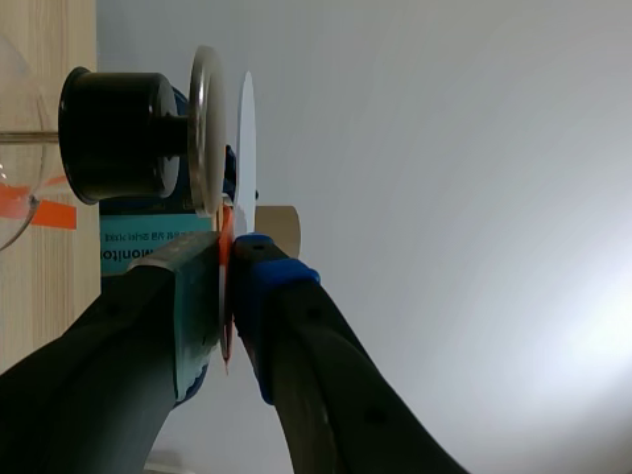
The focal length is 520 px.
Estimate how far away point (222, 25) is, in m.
0.855
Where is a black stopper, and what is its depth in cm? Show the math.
Position in the image: (120, 130)
Opposite edges: (118, 195), (127, 74)
Size in the image = √((127 − 118)² + (195 − 74)²) = 121 px
Physical size ≈ 3.4 cm
Depth = focal length × physical size ÷ size in the image = 520 × 3.4 ÷ 121 = 14.6 cm
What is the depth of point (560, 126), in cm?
99.2
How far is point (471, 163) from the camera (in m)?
1.054
